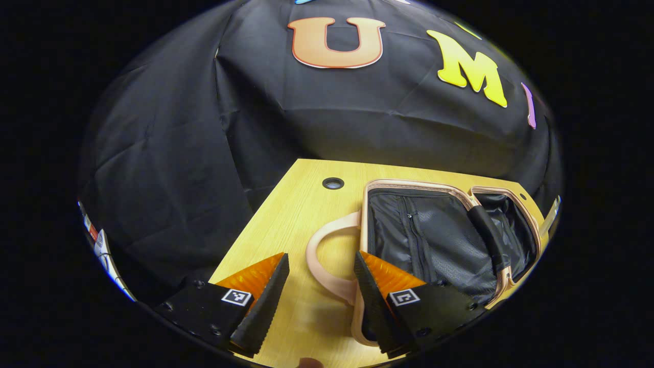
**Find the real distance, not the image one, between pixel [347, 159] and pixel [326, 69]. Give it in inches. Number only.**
12.2

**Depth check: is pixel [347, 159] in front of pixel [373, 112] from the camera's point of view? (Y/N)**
N

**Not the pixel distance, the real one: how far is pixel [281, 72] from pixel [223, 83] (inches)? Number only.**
8.1

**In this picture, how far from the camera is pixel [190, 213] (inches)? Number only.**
15.5

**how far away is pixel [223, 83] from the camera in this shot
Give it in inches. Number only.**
13.3

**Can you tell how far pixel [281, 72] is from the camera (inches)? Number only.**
13.4

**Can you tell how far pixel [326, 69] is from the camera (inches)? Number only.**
12.9

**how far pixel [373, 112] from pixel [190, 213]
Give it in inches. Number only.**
26.4

